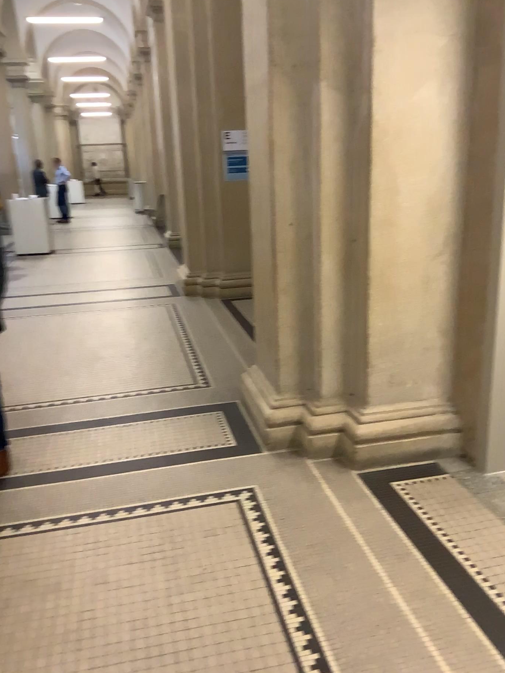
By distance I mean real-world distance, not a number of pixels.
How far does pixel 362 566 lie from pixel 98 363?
291 cm

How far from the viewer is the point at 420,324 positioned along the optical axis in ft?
9.50

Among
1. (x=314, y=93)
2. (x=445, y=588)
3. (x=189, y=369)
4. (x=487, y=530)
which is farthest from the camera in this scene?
(x=189, y=369)

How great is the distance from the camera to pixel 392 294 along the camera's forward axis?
9.27ft

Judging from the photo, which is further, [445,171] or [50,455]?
[50,455]

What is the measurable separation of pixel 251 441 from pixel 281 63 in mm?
1934

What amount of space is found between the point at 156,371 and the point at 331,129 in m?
2.32

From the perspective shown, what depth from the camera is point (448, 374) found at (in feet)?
9.84

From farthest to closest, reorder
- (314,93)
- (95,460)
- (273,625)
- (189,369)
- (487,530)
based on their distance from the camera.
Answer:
(189,369)
(95,460)
(314,93)
(487,530)
(273,625)

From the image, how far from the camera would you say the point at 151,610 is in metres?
2.07

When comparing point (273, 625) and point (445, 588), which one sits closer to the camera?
point (273, 625)

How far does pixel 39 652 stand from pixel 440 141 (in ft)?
8.36

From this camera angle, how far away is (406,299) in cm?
285

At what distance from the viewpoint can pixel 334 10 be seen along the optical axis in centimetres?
257

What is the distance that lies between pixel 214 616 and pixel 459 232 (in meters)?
1.98

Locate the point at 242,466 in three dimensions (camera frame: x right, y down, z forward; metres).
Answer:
(-0.05, 0.66, 3.01)

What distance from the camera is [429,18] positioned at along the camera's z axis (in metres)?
2.49

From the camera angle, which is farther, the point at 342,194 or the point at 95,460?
the point at 95,460

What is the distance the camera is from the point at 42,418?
12.0 feet

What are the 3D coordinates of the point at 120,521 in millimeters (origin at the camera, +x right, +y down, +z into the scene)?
(-576, 808, 2589)

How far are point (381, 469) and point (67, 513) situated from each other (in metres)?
1.49

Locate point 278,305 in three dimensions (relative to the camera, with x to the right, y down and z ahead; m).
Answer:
(0.13, -0.16, 3.03)

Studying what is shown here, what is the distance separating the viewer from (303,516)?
8.44 ft
